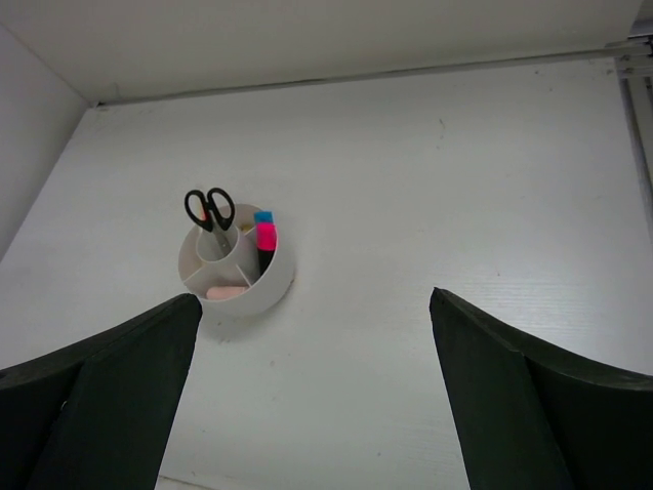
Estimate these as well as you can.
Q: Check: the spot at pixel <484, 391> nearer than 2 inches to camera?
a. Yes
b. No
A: b
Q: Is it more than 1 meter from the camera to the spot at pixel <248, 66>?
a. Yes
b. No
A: b
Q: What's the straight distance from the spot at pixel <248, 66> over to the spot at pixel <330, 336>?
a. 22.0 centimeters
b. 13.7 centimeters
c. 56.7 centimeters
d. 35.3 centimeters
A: c
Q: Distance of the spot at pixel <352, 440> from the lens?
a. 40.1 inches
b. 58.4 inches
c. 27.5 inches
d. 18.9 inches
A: d
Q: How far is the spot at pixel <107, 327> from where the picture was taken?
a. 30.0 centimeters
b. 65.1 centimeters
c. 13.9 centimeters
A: b
